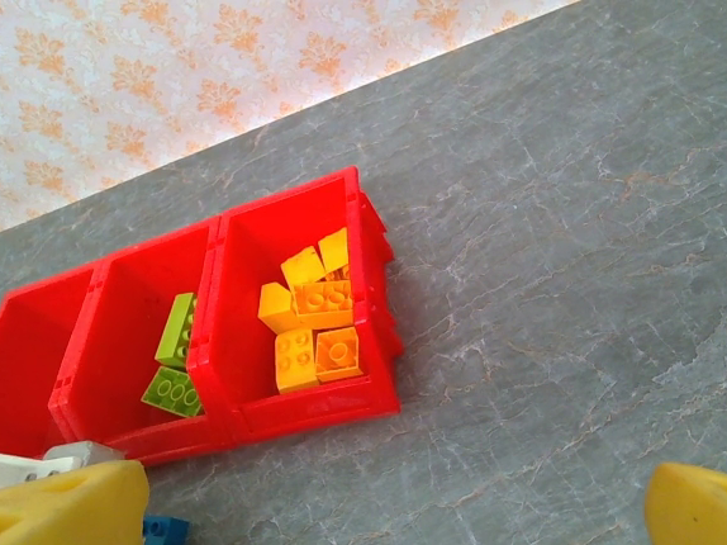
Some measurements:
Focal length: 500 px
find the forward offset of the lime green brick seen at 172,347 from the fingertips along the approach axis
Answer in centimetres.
~27.8 centimetres
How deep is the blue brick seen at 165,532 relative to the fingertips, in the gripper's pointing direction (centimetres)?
~16.6 centimetres
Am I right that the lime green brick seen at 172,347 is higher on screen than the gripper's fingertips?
Yes
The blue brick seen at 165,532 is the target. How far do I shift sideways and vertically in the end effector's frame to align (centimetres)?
Left by 16.0 centimetres / down by 22.0 centimetres
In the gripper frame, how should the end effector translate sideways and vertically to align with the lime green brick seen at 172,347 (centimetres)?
Left by 18.4 centimetres / down by 13.9 centimetres
